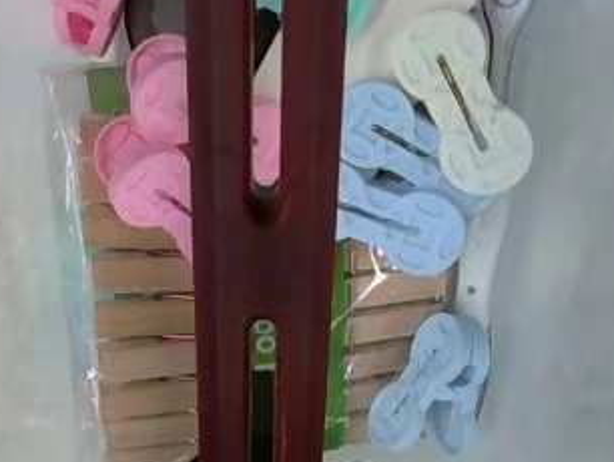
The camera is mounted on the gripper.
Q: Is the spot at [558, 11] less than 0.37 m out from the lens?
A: Yes
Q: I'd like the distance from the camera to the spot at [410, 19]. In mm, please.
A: 227 mm
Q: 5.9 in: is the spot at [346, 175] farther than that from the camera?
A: Yes
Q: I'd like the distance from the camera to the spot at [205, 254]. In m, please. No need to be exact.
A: 0.11 m
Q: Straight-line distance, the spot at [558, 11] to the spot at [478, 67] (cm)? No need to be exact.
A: 4 cm
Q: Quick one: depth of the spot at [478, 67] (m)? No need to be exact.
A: 0.23 m
